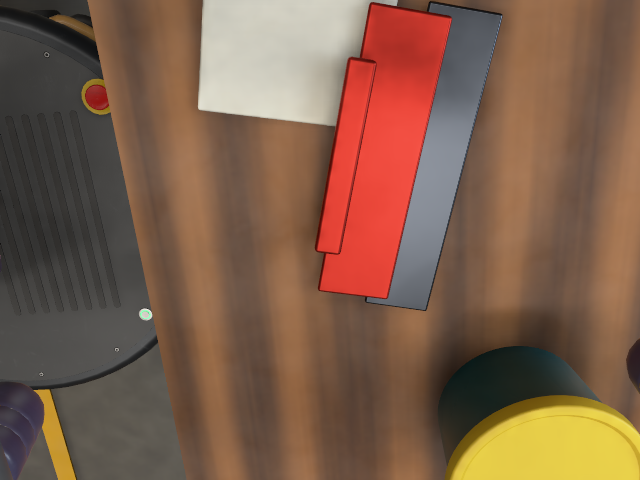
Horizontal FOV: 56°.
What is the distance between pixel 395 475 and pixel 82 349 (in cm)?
70.3

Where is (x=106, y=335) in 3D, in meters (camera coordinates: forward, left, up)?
(0.936, 0.335, -0.150)

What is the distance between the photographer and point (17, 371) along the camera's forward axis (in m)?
0.96

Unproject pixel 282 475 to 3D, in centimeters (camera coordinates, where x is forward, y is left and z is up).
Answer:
(38.3, 2.4, -15.1)

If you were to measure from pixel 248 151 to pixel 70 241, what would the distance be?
2.166ft

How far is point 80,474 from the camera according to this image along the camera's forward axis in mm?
1366

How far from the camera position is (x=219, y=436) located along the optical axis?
371 millimetres

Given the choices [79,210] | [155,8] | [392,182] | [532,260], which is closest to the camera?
[155,8]

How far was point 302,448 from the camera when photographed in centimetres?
37.5

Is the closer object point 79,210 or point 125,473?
point 79,210

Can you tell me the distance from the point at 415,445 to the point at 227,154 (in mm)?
215

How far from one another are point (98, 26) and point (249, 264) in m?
0.14

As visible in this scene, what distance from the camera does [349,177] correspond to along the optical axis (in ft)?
0.98

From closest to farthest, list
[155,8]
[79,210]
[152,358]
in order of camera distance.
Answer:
[155,8] → [79,210] → [152,358]

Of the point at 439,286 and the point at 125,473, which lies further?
the point at 125,473

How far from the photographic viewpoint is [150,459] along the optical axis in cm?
135.3

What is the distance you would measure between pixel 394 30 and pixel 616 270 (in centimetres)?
18.2

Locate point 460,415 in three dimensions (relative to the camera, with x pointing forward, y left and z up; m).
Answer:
(0.322, -0.076, -0.095)

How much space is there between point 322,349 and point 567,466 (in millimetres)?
141

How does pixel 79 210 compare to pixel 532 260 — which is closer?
pixel 532 260

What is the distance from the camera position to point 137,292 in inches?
35.80

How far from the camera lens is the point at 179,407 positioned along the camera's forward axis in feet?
1.19

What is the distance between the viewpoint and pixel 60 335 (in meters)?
0.94
